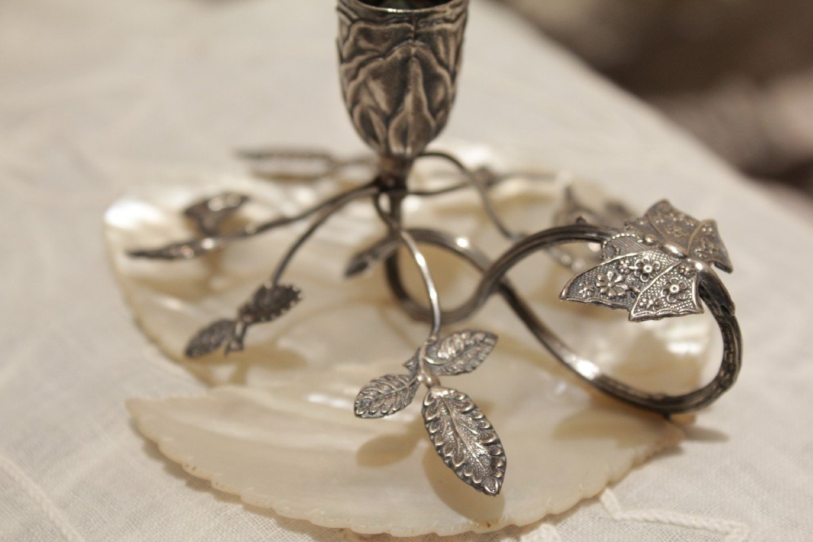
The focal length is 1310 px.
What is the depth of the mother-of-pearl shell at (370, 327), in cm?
26.4
